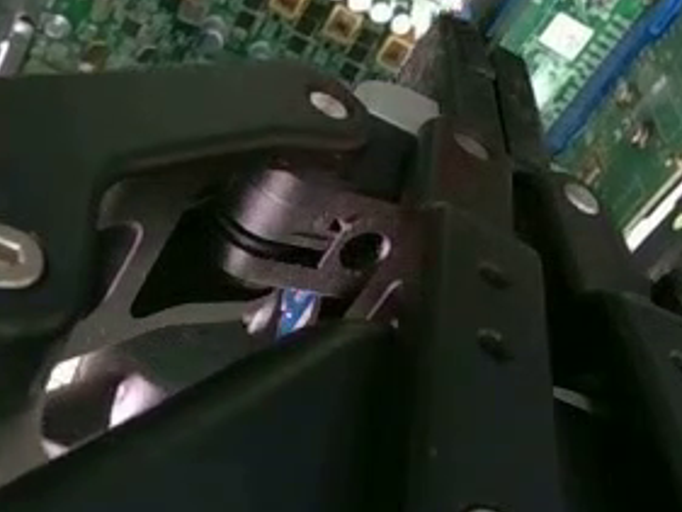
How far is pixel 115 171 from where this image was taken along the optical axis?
9.0 centimetres

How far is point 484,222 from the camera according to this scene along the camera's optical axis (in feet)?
0.341

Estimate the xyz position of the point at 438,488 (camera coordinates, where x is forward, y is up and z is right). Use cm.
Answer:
(6.9, -1.6, 0.7)

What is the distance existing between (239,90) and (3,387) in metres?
0.047

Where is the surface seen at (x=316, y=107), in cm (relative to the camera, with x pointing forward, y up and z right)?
(11.5, 1.8, -0.3)

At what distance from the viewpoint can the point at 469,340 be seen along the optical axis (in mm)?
85

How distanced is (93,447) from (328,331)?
0.087 ft

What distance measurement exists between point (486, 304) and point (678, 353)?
0.074 feet

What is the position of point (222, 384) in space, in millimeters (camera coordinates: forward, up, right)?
(80, -10, -9)

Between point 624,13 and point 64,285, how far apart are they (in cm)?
24.5

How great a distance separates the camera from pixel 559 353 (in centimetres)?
11.1

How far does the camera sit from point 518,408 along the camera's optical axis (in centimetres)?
8.0

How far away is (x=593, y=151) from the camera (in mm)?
279

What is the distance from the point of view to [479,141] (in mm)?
127

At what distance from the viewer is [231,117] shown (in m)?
0.105

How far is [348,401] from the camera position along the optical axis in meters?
0.083
